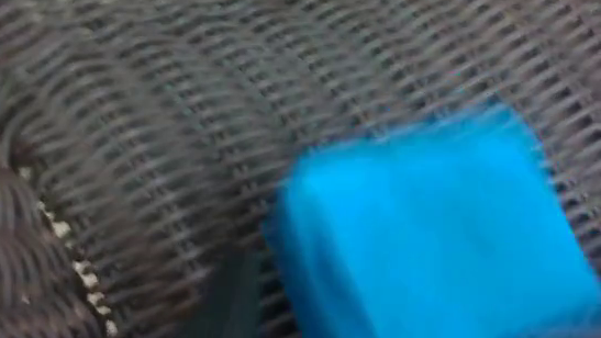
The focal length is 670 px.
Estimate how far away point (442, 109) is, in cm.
20.4
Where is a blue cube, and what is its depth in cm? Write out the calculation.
Pixel: (436, 241)
Edge pixels: (284, 283), (564, 215)
Size in pixels = √((564 - 284)² + (283 - 215)²) = 288 px
Physical size ≈ 5.8 cm
Depth = focal length × physical size / size in pixels = 670 × 5.8 / 288 = 13.5 cm
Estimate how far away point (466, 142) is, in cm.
13.7
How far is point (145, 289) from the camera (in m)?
0.167
